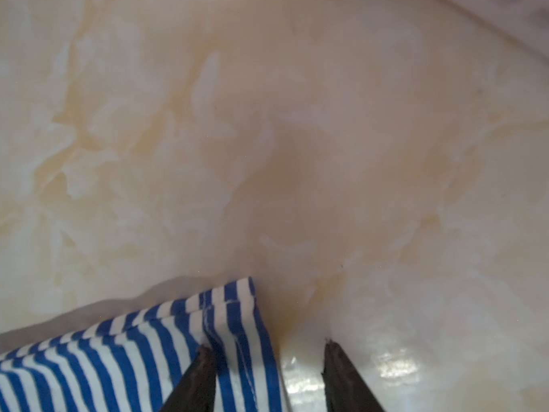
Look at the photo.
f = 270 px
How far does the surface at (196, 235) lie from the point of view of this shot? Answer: 9.6 centimeters
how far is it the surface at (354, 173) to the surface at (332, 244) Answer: 2.4 centimeters
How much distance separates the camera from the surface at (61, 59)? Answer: 9.1 centimeters
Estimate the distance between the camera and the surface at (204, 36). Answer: 8.8 centimeters
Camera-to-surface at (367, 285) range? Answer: 9.4 centimeters
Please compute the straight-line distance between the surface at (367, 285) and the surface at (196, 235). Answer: 6.2 centimeters
